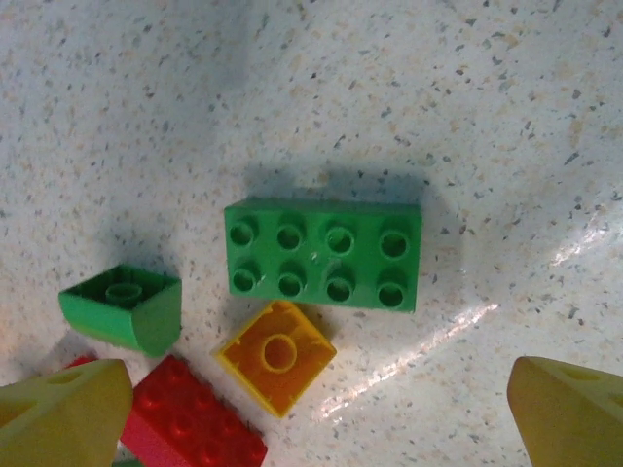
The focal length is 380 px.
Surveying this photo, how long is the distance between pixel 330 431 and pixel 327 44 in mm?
150

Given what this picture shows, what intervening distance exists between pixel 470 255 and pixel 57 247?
17.6 centimetres

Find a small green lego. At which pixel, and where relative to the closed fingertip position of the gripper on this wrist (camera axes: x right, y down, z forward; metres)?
(125, 306), offset (-0.073, -0.008, 0.051)

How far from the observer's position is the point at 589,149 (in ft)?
0.37

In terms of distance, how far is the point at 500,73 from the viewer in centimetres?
11.2

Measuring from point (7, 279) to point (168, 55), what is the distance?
0.461ft

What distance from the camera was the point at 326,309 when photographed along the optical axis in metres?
0.15

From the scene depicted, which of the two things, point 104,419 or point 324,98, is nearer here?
point 104,419

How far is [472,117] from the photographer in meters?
0.12

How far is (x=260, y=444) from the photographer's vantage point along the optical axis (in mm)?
170

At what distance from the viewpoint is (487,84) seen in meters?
0.11

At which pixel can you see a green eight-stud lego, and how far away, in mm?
(326, 253), 119 mm

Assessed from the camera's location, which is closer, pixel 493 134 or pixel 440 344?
pixel 493 134

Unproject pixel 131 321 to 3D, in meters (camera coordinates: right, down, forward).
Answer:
(-0.063, 0.029, 0.133)

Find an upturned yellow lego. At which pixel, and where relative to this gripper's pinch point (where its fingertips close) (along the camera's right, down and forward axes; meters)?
(275, 355), offset (-0.015, 0.008, 0.045)

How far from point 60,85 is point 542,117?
174 millimetres

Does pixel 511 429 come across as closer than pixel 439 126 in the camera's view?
No

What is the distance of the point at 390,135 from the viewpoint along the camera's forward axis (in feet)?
0.41

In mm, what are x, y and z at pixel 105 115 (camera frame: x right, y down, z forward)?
(-82, -48, 149)

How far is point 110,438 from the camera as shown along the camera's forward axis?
0.09 metres
